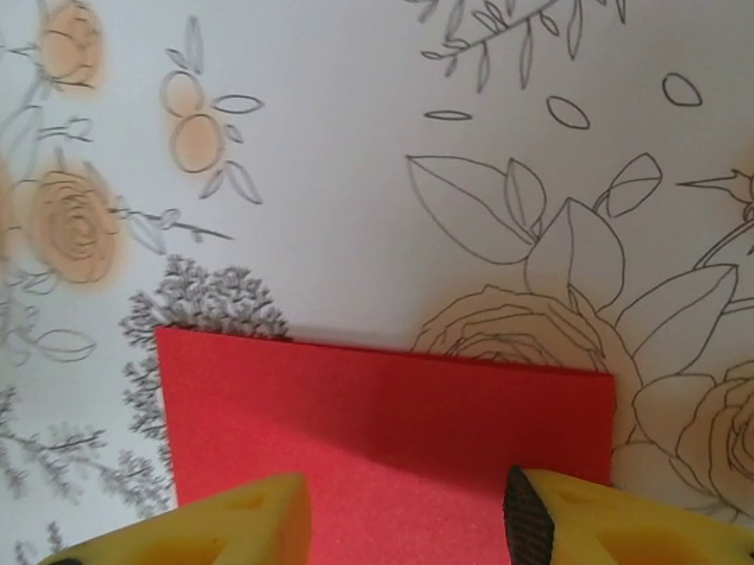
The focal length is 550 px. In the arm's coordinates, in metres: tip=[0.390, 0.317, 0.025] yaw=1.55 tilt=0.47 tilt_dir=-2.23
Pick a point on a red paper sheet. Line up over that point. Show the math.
Red paper sheet: pixel (405, 441)
Going straight down, the gripper lands at: (431, 468)
Gap right in the picture ≈ -0.005 m
Gap up in the picture ≈ 0.005 m
Picture right, in the arm's axes = (cos(yaw), sin(yaw)) = (cos(1.55), sin(1.55)) = (0.021, 1.000)
Picture up, in the arm's axes = (-sin(yaw), cos(yaw)) = (-1.000, 0.021)
Move = gap right · picture right + gap up · picture up = -0.005 · (0.021, 1.000) + 0.005 · (-1.000, 0.021) = (-0.005, -0.005) m
New position = tip + move = (0.390, 0.317) + (-0.005, -0.005) = (0.385, 0.312) m
Distance to move = √((-0.005)² + (-0.005)²) = 0.007 m
Lined up before moving (within 0.02 m)? 0.007 < 0.02, so yes
